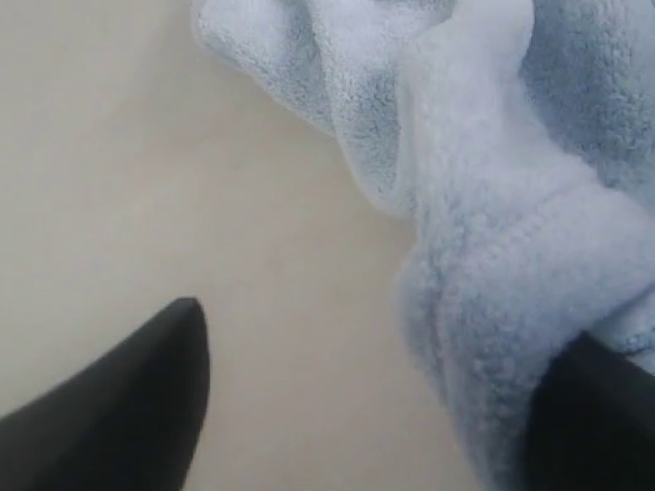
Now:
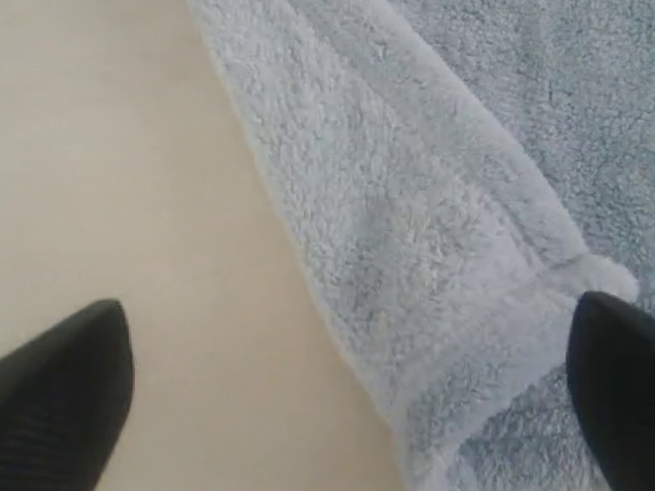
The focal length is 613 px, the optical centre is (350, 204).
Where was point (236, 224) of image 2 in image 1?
[347, 366]
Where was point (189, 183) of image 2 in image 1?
[308, 344]
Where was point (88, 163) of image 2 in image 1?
[239, 346]
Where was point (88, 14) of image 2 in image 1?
[211, 243]
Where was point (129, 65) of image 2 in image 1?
[247, 271]
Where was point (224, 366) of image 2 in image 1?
[368, 471]
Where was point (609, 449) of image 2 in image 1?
on the gripper
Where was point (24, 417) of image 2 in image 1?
on the gripper
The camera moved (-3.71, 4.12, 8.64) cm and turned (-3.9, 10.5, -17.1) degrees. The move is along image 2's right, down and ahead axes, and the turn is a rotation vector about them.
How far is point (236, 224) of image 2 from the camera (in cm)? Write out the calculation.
Match in image 1: (347, 366)
Lens distortion: small
With the camera's turn undone = (347, 366) rotated by (3.9, -10.5, 17.1) degrees = (194, 301)
Parallax in y = 301 − 224 = 77 px
Pixels from centre = 301 − 204 = 97 px
Depth = (focal length × move down − pixels from centre × move ahead) ÷ parallax = (613 × 4.12 − 97 × 8.64) ÷ 77 = (2525.56 − 838.08) ÷ 77 = 1687.48 ÷ 77 = 21.9 cm
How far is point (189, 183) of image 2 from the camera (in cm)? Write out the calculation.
Match in image 1: (308, 344)
Lens distortion: small
With the camera's turn undone = (308, 344) rotated by (3.9, -10.5, 17.1) degrees = (161, 270)
Parallax in y = 270 − 183 = 87 px
Pixels from centre = 270 − 204 = 66 px
Depth = (focal length × move down − pixels from centre × move ahead) ÷ parallax = (613 × 4.12 − 66 × 8.64) ÷ 87 = (2525.56 − 570.24) ÷ 87 = 1955.32 ÷ 87 = 22.5 cm
